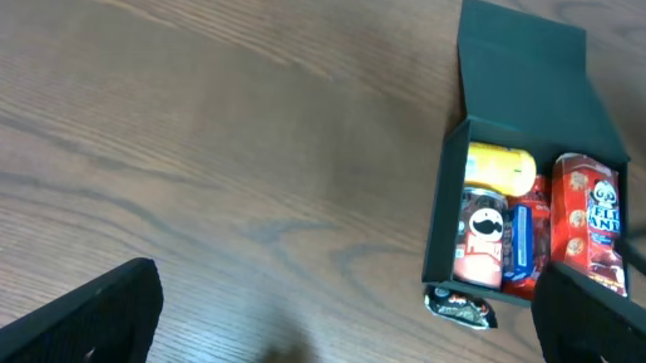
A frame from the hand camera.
The sideways direction that takes the gripper away from the dark packet is left.
With respect to the dark packet, the red biscuit pack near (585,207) is positioned to the right in the frame.
